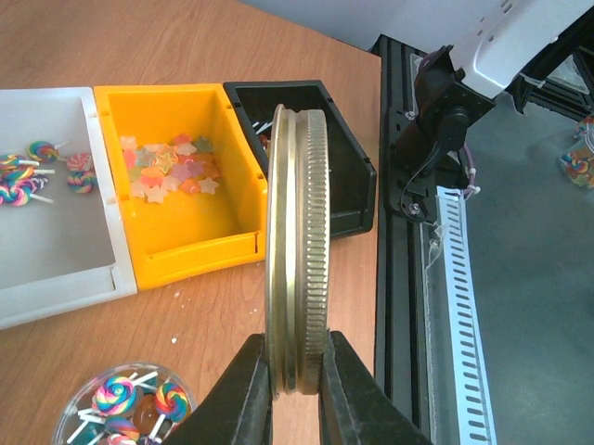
Along the viewing direction, how far away is the wooden table @ 232,311? 33.6 cm
Checking: how far is the point at 483,34 from my camera right now? 35.6 cm
If you stretched a string from the wooden table @ 232,311 straight to the point at 239,356, how long would it be? 26.9 cm
